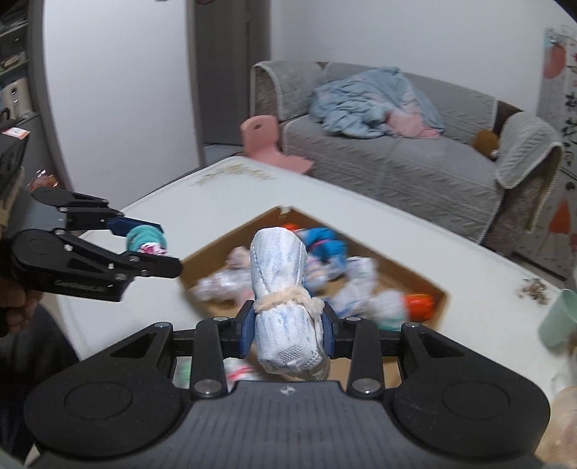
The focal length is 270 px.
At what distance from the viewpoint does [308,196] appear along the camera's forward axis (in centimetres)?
59.5

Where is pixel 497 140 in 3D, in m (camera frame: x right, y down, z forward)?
(1.121, -0.567, 1.020)

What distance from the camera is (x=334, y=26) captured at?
1375 millimetres

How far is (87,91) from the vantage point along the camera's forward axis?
0.842m

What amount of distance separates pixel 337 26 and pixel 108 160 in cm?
168.7

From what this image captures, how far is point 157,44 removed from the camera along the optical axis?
101.1cm

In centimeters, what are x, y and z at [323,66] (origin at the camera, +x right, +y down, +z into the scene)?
(25.3, -124.4, 153.7)

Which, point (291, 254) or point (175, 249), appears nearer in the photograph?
point (291, 254)

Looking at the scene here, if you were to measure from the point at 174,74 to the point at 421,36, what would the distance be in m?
1.509

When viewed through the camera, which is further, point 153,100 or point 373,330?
point 153,100

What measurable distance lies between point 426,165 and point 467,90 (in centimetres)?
70.8

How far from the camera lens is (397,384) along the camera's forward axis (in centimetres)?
25.6

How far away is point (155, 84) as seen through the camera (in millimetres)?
1144

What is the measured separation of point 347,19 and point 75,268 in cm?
202.0

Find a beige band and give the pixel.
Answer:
(283, 299)

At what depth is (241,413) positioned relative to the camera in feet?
0.157

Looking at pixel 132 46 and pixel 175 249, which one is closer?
pixel 175 249

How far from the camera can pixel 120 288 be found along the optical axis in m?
0.144

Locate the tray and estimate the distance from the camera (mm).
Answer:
[223, 248], 408 mm
